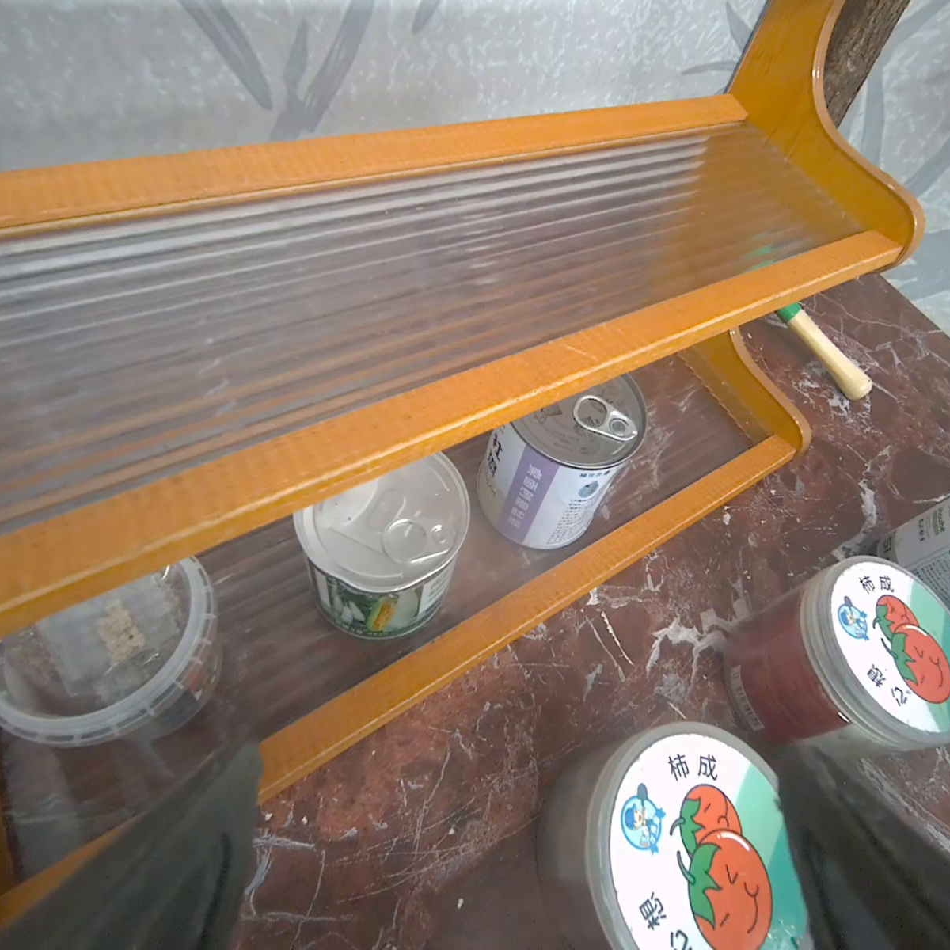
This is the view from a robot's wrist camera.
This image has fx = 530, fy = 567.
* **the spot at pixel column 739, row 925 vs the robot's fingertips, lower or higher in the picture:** lower
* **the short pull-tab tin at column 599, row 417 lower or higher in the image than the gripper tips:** higher
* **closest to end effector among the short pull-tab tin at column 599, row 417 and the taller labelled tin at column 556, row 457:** taller labelled tin
